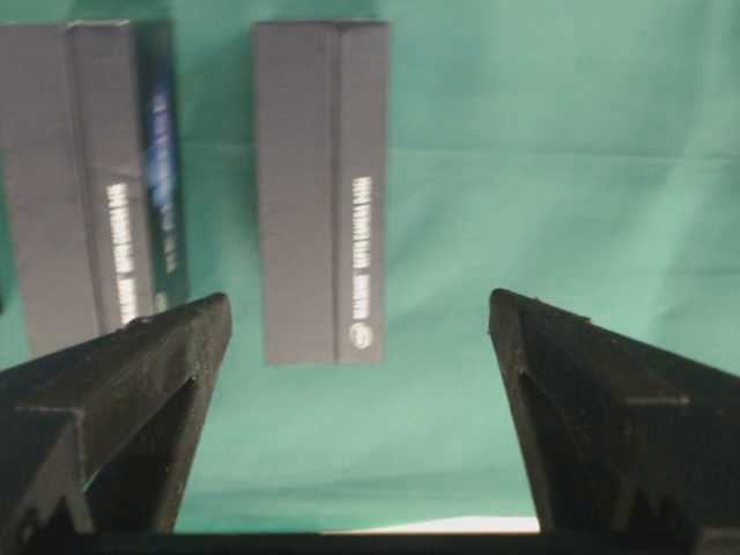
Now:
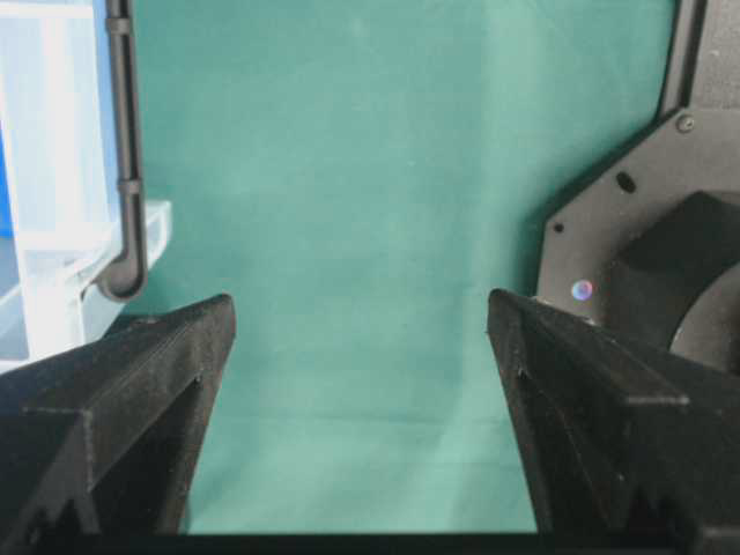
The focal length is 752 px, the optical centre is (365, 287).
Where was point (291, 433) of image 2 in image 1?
[498, 172]
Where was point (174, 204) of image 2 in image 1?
out of view
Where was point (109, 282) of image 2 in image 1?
out of view
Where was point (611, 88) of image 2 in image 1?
out of view
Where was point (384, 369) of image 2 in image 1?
[610, 90]
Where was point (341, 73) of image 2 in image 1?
out of view
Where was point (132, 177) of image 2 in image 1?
out of view
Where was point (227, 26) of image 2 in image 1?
out of view
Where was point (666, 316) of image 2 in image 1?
out of view
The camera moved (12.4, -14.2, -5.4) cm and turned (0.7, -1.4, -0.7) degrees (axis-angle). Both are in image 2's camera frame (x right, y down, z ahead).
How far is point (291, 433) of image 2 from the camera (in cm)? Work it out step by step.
In image 1: (498, 172)
Lens distortion: small
Without the rotation = (498, 172) rotated by (-0.7, 1.4, 0.7) degrees = (518, 183)
Parallax in y = 183 - 433 = -250 px
Pixels from centre = 183 - 287 = -104 px
Depth = (focal length · move down - pixels from centre · move ahead) / parallax = (752 · (-14.2) - (-104) · (-5.4)) / (-250) = (-10678.4 - 561.6) / (-250) = -11240 / (-250) = 45.0 cm
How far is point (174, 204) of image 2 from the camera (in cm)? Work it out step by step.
In image 1: out of view, so can't triangulate
Depth by eye ≈ 40.4 cm
